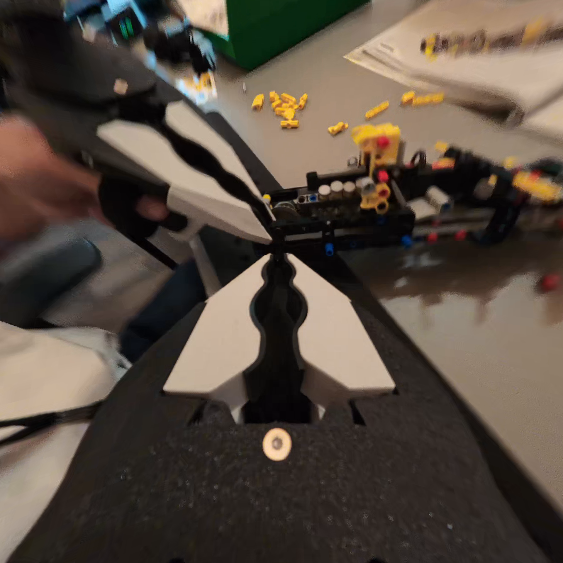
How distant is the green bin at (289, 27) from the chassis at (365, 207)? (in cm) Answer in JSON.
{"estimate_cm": 44.9}
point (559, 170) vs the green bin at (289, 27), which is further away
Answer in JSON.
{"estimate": "green bin at (289, 27)"}
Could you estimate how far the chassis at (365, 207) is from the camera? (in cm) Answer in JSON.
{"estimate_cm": 14.8}
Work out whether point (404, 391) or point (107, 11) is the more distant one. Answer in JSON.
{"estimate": "point (107, 11)"}
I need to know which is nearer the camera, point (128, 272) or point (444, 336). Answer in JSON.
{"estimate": "point (444, 336)"}
